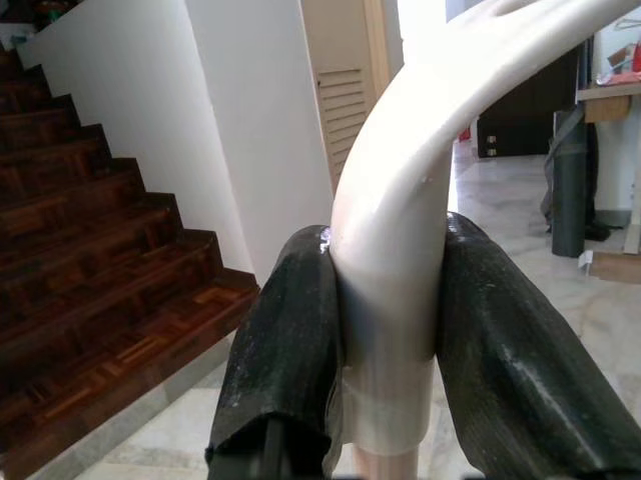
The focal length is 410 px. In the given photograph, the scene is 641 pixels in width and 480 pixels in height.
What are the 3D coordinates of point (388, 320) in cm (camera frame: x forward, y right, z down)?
(7.4, 1.3, 1.6)

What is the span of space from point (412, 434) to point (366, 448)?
1.2cm

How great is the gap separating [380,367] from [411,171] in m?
0.042

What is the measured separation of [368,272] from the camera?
0.227ft

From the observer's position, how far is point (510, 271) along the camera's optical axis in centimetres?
6.7

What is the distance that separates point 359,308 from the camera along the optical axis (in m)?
0.074

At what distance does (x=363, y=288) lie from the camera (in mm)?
72

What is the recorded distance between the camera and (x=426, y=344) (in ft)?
0.264

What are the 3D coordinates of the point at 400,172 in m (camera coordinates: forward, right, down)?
(0.062, 0.012, -0.010)

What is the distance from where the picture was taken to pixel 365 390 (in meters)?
0.087

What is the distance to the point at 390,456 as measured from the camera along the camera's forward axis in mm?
100

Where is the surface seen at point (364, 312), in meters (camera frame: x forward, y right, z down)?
(0.074, 0.008, 0.014)

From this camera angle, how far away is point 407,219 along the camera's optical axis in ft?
0.211

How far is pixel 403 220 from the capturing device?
0.064 m

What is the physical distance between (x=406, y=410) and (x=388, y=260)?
0.045 metres

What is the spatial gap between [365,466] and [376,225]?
0.071 m

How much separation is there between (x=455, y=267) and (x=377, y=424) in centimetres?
4.6
